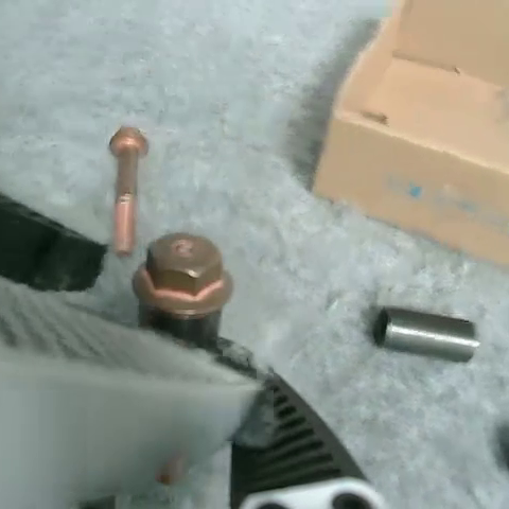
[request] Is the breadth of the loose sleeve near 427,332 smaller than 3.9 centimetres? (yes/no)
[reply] yes
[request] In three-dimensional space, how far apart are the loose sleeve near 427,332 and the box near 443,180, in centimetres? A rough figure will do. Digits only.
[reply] 7
